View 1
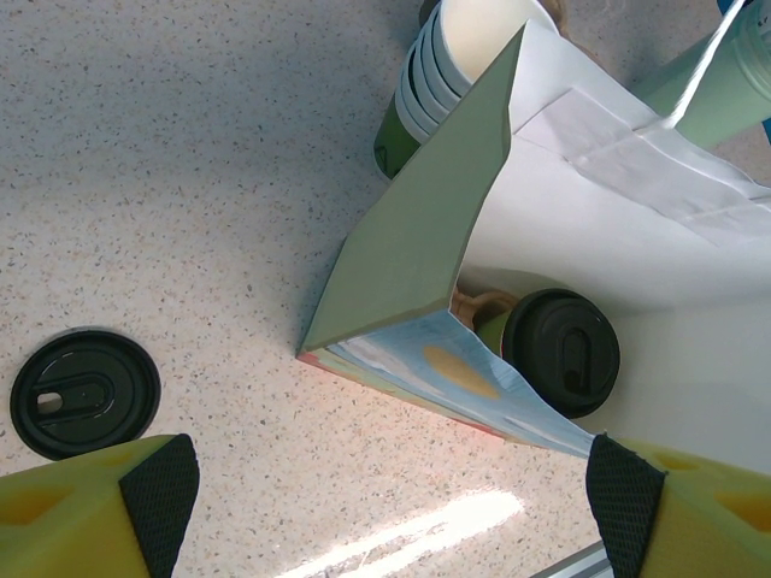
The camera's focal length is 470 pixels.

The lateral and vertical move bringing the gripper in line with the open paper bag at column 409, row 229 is 0.7 cm right and 0.4 cm up.
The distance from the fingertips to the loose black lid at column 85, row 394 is 30.2 cm.
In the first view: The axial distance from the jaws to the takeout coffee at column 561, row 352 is 18.8 cm.
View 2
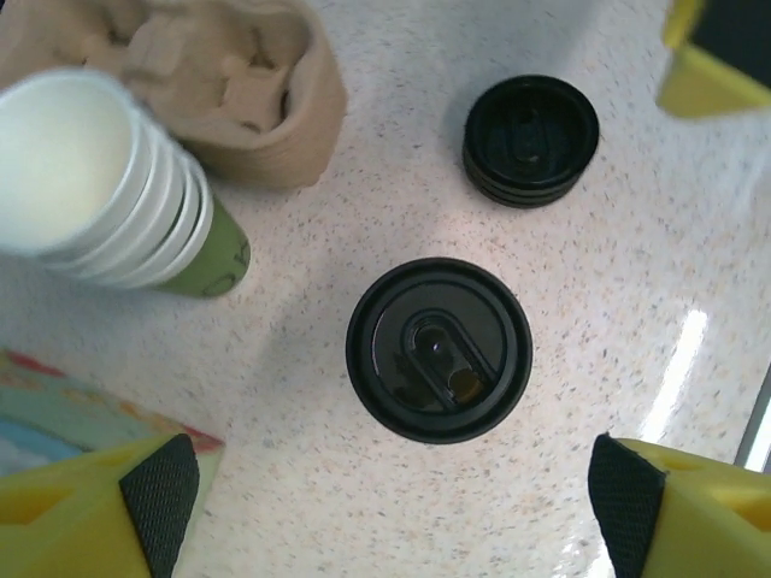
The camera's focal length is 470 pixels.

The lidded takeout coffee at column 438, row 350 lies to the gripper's right.
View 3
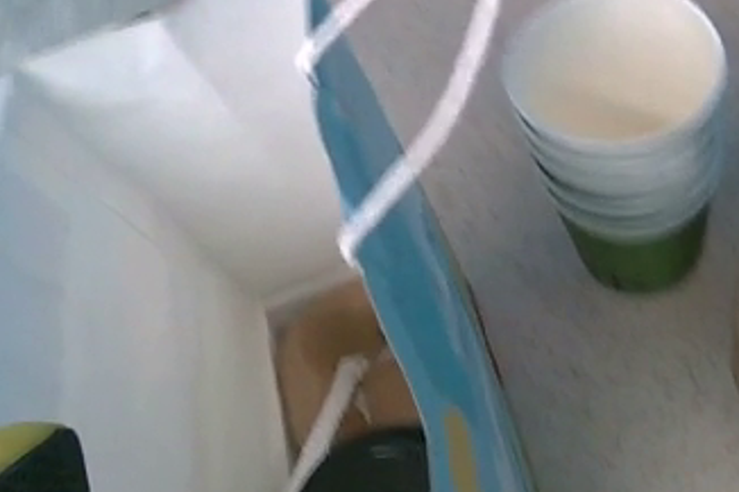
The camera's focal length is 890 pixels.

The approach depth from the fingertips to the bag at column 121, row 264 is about 22.4 cm.
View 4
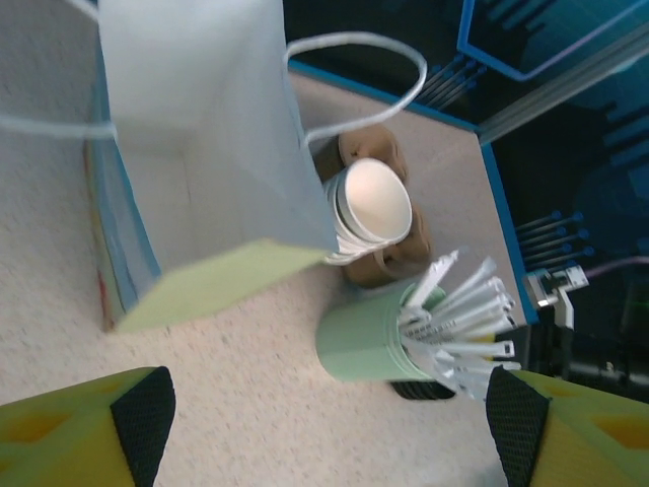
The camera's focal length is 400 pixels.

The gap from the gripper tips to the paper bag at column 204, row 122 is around 39.5 cm.
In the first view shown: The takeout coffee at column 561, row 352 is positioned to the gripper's right.
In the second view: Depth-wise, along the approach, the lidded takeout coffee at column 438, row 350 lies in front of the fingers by 11.2 cm.
